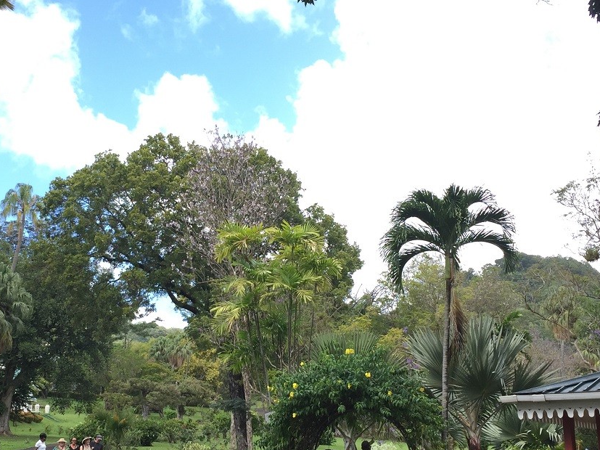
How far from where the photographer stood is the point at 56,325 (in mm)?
43857

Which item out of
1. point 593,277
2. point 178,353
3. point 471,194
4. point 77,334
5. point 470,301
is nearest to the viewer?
point 471,194

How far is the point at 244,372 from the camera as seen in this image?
21891 mm

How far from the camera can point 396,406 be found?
14.7m

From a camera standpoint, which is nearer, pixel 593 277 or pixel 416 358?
pixel 416 358

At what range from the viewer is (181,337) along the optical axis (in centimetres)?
6410

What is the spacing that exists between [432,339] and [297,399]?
12.2 feet

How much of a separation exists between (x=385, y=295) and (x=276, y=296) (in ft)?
81.0

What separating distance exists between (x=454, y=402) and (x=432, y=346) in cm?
136

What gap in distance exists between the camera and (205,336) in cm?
2767

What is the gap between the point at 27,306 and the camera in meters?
39.0

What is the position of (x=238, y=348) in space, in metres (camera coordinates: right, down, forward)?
(-1.89, 3.78, 21.00)

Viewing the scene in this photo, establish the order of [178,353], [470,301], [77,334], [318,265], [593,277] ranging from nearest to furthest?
[318,265]
[593,277]
[77,334]
[470,301]
[178,353]

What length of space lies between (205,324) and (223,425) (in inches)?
545

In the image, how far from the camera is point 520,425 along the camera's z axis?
52.1 ft

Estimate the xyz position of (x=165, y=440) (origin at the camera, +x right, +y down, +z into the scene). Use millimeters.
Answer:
(-8506, 13674, 42941)

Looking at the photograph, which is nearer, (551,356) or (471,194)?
(471,194)

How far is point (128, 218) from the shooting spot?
1233 inches

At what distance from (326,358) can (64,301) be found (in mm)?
26574

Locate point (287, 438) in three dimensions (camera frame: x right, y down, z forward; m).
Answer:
(-0.29, 4.93, 15.87)

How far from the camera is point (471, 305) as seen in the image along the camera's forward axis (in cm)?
5270

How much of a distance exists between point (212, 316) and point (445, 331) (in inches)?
538

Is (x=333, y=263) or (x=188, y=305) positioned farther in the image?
(x=188, y=305)
